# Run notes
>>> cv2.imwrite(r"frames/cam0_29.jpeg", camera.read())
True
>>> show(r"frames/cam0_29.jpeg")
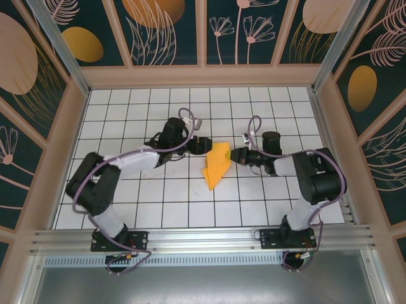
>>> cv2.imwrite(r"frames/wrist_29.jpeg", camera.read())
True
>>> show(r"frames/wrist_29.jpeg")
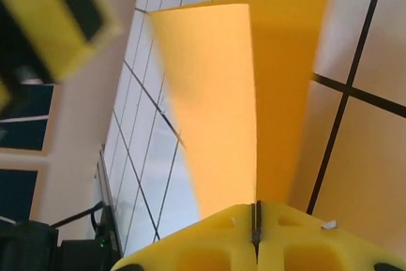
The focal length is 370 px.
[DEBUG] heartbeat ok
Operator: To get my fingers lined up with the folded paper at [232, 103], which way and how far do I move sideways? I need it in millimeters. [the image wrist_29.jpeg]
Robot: 8 mm left
